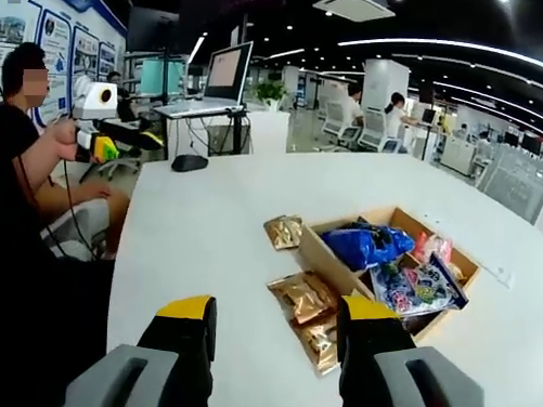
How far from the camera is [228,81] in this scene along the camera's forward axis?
29.83 inches

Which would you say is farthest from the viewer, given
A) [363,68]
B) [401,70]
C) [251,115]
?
[363,68]

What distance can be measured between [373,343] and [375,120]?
125.16 inches

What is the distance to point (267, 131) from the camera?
2060 mm

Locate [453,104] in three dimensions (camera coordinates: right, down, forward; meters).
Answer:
(4.633, -2.479, 4.000)

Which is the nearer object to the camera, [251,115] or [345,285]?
[345,285]

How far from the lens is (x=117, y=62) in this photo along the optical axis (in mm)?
2888

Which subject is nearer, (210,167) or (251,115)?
(210,167)

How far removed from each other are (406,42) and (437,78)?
4.786 feet

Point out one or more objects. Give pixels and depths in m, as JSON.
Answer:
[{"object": "broad oval table", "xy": [205, 245], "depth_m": 0.313}, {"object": "crumpled blue packet", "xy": [365, 245], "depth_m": 0.214}, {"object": "blue-and-white printed packet", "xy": [415, 286], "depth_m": 0.191}, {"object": "shallow wooden tray", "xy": [315, 251], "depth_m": 0.276}]

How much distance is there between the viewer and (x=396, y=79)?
168.27 inches

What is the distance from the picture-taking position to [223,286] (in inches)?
9.88

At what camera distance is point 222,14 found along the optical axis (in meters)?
0.614

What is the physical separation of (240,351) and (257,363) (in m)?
0.020

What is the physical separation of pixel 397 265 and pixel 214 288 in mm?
207

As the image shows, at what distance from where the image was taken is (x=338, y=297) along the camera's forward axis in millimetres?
234

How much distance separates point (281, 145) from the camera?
86.13 inches

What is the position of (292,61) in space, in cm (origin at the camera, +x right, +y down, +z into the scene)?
(49.0, -349.8, 480.1)
